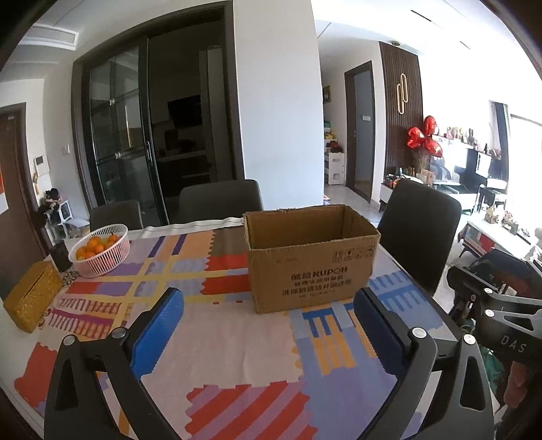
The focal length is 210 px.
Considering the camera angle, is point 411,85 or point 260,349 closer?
point 260,349

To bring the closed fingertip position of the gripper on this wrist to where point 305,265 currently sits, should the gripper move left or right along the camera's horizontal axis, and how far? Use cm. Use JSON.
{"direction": "right", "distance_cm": 6.0}

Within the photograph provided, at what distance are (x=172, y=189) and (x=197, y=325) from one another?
10.210 ft

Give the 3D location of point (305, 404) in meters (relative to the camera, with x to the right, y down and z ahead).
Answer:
(0.051, 0.244, 0.214)

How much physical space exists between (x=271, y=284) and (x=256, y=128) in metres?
1.25

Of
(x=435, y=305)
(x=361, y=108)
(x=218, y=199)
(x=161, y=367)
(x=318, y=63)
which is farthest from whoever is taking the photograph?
(x=361, y=108)

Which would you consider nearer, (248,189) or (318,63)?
(248,189)

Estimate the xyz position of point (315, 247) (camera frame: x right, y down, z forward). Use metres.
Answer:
(0.072, 0.026, 0.313)

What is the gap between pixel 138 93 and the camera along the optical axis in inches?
45.09

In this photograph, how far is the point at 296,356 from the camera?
29.1 centimetres

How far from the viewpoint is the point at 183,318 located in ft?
1.21

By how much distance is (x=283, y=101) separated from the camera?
1236 millimetres

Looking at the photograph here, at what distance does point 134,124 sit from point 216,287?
1.61 m

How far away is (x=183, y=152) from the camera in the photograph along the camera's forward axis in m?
2.77

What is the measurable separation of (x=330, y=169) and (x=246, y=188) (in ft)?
9.94

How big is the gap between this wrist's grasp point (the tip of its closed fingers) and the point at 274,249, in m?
0.18

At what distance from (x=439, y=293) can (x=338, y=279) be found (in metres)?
1.49

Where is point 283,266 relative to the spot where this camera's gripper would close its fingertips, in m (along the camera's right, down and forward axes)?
(0.023, 0.022, 0.193)

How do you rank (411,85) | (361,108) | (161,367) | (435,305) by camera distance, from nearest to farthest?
(161,367)
(435,305)
(411,85)
(361,108)

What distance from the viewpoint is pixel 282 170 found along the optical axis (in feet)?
4.81

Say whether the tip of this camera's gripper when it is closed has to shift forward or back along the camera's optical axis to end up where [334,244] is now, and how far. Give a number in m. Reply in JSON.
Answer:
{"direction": "forward", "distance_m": 0.184}

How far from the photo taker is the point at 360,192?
3175 millimetres

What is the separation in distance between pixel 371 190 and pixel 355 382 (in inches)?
114.12

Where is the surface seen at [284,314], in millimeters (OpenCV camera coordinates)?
(31, 160, 373)

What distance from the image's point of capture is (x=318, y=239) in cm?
47.5

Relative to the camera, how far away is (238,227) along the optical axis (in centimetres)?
71.2

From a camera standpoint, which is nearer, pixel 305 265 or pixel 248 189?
pixel 305 265
